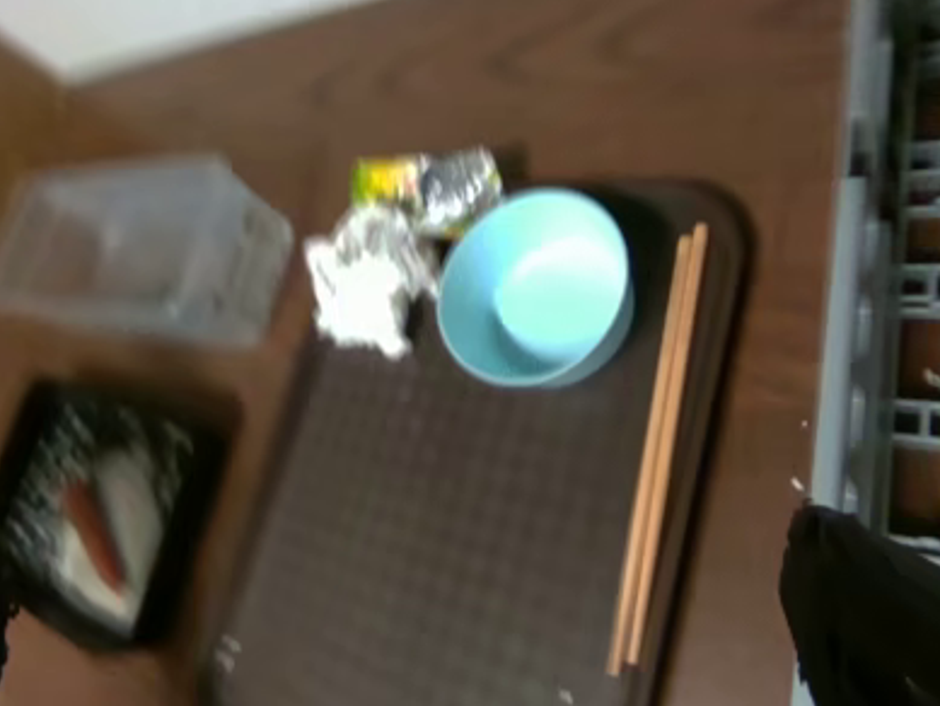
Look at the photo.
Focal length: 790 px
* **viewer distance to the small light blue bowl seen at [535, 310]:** 0.495 meters
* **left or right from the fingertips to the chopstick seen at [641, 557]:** right
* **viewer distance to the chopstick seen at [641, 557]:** 0.402 meters
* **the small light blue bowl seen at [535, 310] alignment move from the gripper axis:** right 0.095 meters; down 0.145 meters
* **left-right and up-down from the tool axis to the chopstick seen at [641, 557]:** right 0.133 meters; down 0.220 meters
